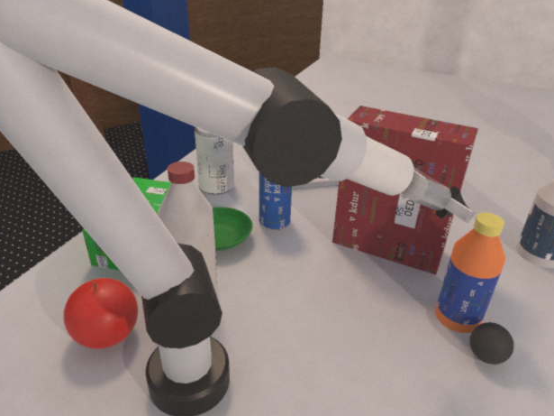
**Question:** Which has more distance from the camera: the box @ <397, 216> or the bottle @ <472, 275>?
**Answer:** box

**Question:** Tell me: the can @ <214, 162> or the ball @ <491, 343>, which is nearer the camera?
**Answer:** ball

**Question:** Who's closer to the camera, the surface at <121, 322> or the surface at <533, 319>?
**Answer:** surface at <121, 322>

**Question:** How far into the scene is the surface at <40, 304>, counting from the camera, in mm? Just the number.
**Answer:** 615

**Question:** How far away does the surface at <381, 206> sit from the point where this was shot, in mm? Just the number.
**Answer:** 666

